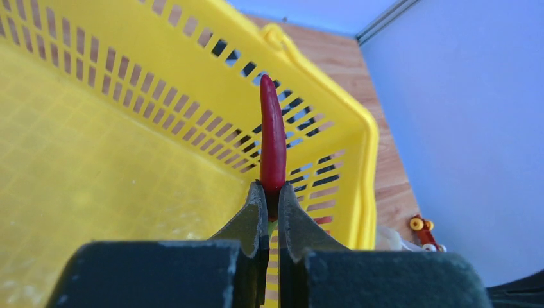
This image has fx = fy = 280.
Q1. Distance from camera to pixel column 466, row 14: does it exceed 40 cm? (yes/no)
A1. yes

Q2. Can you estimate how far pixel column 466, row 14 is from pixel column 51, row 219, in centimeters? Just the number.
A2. 88.7

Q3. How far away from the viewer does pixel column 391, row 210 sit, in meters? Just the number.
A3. 0.667

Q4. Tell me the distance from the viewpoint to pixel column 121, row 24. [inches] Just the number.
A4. 11.0

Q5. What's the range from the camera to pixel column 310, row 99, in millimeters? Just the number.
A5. 296

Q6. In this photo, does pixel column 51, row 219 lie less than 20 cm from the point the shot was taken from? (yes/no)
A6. no

